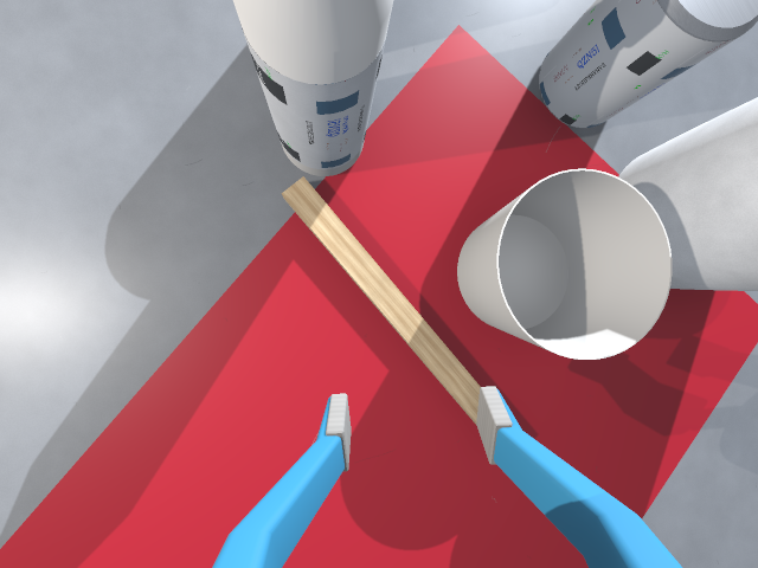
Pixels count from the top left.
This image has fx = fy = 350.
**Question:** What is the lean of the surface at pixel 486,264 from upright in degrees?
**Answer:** 5

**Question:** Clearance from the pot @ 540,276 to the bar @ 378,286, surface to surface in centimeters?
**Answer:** 3.4

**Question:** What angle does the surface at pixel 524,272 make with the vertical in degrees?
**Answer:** 90

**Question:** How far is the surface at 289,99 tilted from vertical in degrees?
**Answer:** 0

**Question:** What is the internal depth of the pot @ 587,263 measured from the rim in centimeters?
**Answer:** 8.0

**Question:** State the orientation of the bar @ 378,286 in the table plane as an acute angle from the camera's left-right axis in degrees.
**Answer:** 50

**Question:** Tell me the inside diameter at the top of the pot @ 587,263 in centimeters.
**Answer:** 10.7

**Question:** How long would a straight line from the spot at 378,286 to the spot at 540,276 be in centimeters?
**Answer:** 13.3

